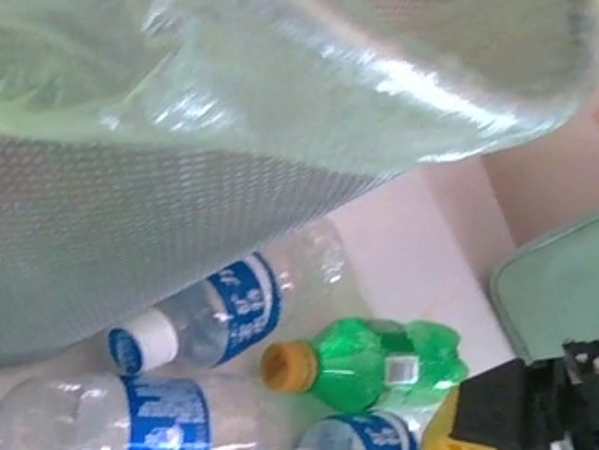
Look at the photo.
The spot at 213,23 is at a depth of 120 mm.
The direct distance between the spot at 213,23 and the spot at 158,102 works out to 25 mm.
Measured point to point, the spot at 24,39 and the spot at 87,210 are 70 mm apart.
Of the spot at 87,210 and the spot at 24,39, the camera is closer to the spot at 24,39.
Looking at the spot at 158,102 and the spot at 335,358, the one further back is the spot at 335,358.
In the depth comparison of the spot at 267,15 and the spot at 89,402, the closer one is the spot at 267,15.
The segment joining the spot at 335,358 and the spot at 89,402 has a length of 163 mm.
